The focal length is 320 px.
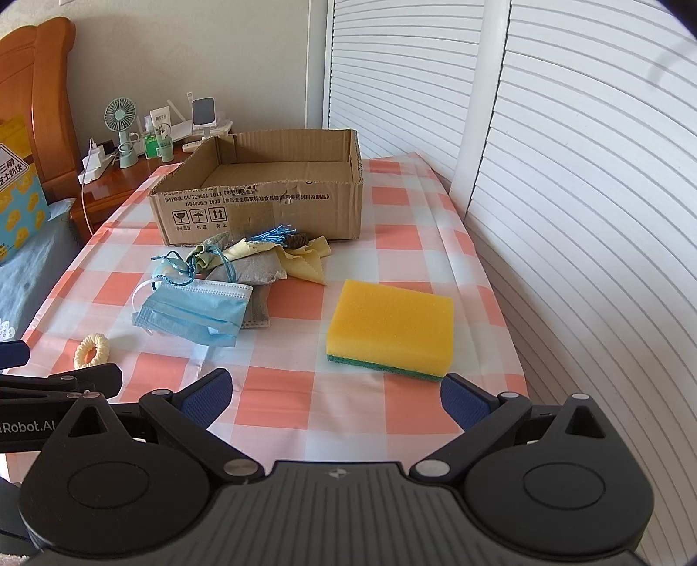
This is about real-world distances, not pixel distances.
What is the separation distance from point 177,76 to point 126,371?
3.287 feet

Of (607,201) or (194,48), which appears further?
(194,48)

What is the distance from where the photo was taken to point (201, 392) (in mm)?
103

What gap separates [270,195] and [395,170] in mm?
300

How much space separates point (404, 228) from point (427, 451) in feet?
0.936

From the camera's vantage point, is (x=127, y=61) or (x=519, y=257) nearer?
(x=519, y=257)

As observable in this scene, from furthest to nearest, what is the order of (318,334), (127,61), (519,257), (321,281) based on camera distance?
(127,61)
(519,257)
(321,281)
(318,334)

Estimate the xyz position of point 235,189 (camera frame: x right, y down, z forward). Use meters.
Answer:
(-0.109, -0.118, 0.325)

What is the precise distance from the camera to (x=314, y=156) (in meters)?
0.533

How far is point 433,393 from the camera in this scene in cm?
24.0

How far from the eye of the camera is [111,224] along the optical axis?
40.7 centimetres

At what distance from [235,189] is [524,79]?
386mm

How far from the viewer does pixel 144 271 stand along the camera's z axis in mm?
344

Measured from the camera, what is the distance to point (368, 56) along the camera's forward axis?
0.669 meters

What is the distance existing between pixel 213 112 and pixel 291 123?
390 millimetres

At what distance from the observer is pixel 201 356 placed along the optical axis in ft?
0.863

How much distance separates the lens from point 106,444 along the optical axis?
0.053m

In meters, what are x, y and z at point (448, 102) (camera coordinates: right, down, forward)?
(0.201, -0.359, 0.488)

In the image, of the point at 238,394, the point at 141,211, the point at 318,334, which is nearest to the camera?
the point at 238,394

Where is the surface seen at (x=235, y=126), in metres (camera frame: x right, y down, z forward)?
(-0.357, -0.607, 0.986)

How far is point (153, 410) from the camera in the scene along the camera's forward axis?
73 mm

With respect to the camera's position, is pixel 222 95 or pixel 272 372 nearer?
pixel 272 372

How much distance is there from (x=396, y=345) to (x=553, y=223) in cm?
28.0
